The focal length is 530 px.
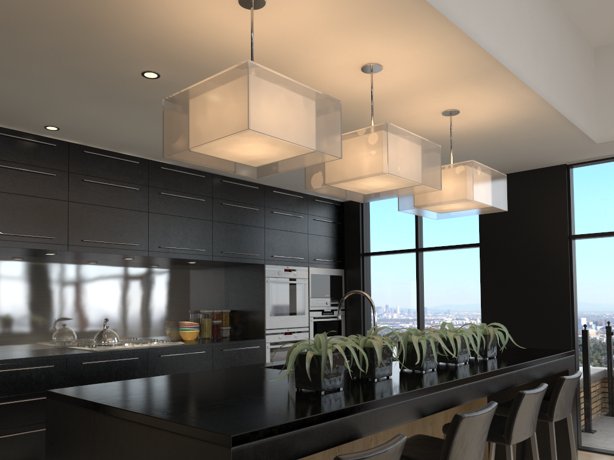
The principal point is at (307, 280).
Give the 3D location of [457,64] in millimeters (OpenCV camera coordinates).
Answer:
(836, -1202, 2947)

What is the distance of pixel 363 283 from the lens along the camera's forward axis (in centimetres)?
672

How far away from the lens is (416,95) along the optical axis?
11.1 feet

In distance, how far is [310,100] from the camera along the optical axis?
2.15 metres

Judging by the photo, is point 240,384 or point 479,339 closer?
point 240,384

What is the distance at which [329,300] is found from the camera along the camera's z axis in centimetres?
661

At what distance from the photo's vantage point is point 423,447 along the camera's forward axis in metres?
2.48

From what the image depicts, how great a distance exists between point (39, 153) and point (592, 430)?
17.7 ft

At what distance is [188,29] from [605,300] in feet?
14.3

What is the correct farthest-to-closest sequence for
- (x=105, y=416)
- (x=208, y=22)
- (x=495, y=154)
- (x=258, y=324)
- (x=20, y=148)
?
(x=258, y=324) > (x=495, y=154) > (x=20, y=148) > (x=208, y=22) > (x=105, y=416)

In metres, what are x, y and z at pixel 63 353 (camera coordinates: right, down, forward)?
(-1.97, 0.59, 4.28)

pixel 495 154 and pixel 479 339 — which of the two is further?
pixel 495 154

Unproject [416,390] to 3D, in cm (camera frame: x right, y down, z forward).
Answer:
(44, 44, 211)

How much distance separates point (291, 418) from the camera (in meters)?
1.61

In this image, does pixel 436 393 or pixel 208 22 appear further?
pixel 208 22

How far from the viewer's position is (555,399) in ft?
10.5

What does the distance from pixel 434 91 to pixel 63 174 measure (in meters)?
2.89

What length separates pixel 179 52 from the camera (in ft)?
9.08

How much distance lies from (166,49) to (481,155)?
3.07 meters

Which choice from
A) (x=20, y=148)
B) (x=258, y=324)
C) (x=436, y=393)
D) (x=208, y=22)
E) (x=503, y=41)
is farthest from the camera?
(x=258, y=324)

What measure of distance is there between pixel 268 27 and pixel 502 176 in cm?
194

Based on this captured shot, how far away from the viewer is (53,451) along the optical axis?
213 cm

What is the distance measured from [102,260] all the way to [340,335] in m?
3.05
